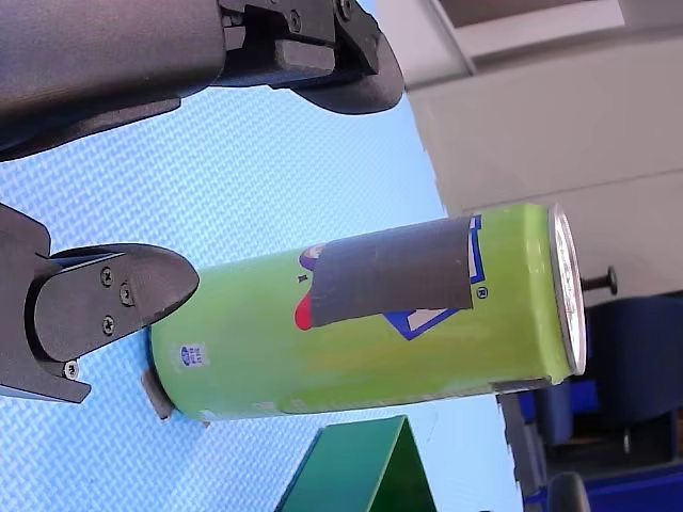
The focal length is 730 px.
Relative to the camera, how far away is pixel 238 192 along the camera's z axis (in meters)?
0.322

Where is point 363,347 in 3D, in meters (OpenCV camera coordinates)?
(0.021, 0.016, 0.208)

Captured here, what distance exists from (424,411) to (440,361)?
12.22 inches

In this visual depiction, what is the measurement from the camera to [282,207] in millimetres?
358

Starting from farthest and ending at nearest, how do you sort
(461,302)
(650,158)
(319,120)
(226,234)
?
(650,158), (319,120), (226,234), (461,302)

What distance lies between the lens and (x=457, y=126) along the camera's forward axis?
7.876 ft

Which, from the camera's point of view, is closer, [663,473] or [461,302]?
[461,302]

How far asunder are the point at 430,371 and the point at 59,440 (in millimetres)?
112

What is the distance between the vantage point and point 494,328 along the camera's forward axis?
189 mm

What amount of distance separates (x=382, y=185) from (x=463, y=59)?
2.057 meters

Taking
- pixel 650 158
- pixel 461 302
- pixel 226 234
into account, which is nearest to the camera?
pixel 461 302

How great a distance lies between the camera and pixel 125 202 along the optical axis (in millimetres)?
248

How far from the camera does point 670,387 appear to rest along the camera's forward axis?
212.4 cm

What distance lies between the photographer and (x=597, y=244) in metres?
2.384

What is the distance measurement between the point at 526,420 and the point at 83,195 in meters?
2.529

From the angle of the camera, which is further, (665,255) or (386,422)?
(665,255)

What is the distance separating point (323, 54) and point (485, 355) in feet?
0.323

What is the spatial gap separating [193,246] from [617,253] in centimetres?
242.2

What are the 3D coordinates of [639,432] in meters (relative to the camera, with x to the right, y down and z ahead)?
(1.605, 0.646, 2.863)

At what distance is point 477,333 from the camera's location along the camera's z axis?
0.191 m

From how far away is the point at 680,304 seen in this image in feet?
7.080

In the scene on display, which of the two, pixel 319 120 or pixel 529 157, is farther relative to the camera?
pixel 529 157

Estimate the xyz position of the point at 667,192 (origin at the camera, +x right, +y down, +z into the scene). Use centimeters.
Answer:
(134.4, -35.7, 219.1)
